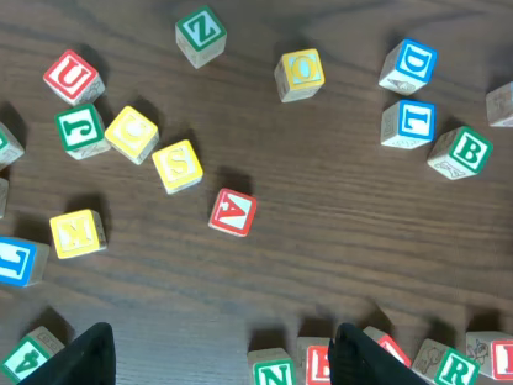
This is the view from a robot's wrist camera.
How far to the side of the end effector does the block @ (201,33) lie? left by 1.4 cm
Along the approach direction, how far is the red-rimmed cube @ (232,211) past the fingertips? 19.5 cm
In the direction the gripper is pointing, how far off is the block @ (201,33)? 26.5 cm
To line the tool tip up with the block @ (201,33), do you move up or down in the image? up
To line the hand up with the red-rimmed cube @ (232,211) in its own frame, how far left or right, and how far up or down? right by 1.0 cm; down by 6.3 cm
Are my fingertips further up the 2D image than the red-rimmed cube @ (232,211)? no
